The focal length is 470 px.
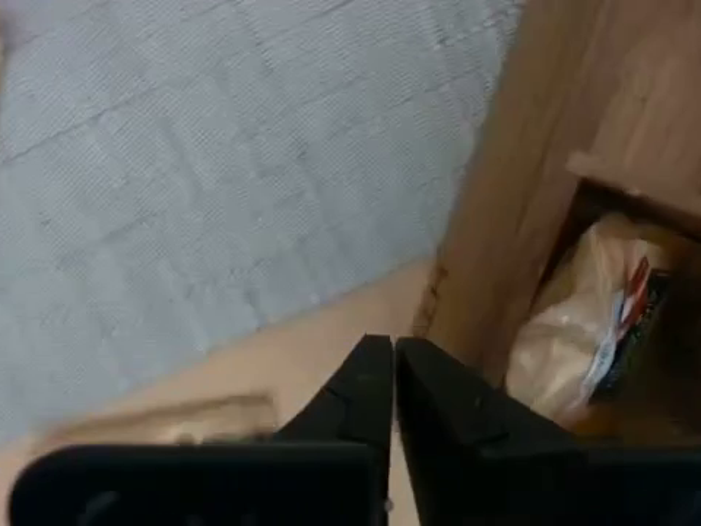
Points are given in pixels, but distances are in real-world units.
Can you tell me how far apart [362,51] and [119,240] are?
86 mm

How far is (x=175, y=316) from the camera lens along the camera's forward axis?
14.0cm

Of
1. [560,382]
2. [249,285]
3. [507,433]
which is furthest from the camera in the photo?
[249,285]

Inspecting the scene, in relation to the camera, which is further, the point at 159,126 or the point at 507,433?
the point at 159,126

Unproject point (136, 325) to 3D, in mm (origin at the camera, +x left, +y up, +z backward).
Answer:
(63, -18, -139)

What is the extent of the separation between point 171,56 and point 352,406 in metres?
0.108

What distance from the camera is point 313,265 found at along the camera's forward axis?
0.142 meters

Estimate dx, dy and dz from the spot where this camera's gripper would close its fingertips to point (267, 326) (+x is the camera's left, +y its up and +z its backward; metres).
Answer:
(0.035, 0.000, -0.036)

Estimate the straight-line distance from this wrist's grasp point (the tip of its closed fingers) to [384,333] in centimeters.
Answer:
3.9

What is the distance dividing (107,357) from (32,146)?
0.063 meters

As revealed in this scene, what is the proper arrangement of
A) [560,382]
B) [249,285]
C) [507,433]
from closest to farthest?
1. [507,433]
2. [560,382]
3. [249,285]

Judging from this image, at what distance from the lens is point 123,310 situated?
0.138 m

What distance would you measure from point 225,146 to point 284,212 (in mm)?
24

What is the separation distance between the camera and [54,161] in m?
0.130

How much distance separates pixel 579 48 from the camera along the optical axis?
12.8 cm

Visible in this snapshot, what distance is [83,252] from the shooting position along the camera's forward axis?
0.439 feet

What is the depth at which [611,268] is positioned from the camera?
0.400 feet

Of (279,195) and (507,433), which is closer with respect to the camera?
(507,433)

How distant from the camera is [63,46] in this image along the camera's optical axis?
124 millimetres

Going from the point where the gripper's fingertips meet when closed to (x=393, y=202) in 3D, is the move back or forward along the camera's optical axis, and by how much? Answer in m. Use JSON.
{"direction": "forward", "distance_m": 0.031}

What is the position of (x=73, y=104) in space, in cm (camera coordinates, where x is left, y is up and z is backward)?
(7.5, 4.3, -12.7)

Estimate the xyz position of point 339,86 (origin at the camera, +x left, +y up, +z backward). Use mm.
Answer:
(3, 49, -132)

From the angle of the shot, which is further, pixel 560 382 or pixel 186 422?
pixel 186 422

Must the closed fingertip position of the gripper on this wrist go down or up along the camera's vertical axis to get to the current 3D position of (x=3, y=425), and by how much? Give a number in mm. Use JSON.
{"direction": "down", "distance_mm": 31}

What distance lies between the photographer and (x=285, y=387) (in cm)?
15.0

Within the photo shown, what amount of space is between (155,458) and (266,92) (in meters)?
0.114

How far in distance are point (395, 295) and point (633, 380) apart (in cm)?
6.9
